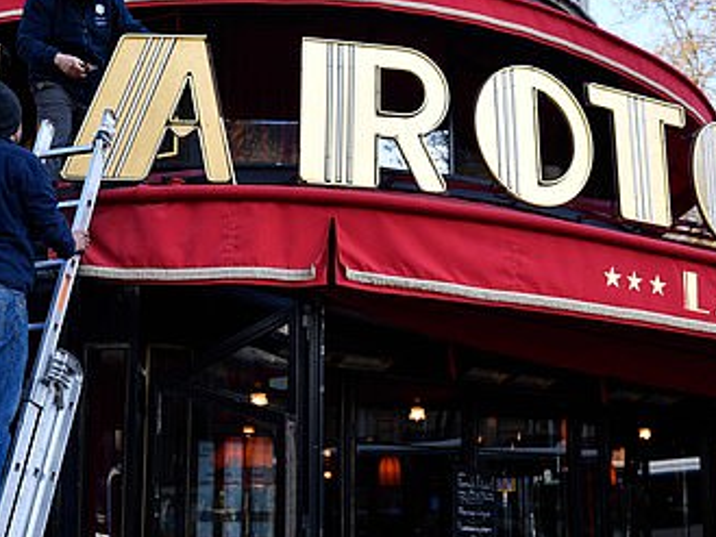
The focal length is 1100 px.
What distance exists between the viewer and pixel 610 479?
31.5ft

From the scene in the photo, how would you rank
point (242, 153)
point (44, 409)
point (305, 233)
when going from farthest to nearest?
point (242, 153) > point (305, 233) > point (44, 409)

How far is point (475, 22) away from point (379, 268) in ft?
10.9

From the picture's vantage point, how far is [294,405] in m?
5.41

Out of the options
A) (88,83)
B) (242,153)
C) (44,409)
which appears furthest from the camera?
(242,153)

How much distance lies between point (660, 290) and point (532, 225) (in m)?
0.94

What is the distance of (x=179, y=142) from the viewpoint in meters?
7.92

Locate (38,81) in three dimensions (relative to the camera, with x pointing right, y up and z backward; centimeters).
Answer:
(-182, 106, -627)

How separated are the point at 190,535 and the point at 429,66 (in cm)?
328

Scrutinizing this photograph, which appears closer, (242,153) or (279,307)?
(279,307)

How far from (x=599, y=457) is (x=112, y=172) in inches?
214

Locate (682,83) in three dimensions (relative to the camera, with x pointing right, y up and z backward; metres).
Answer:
(2.85, 1.62, -9.93)

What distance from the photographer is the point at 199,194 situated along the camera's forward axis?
5.43 m

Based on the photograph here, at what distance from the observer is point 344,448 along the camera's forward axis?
8235mm

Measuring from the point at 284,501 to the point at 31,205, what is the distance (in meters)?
1.97

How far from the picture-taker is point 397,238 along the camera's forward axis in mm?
5485

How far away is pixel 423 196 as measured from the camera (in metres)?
5.71

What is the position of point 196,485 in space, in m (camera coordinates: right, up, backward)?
(-1.02, -1.38, -6.90)

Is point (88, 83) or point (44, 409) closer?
point (44, 409)

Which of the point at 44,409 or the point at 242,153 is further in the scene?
the point at 242,153

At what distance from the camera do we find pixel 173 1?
7744mm

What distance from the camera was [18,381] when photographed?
4.30 meters

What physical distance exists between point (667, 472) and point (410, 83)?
4.43 meters
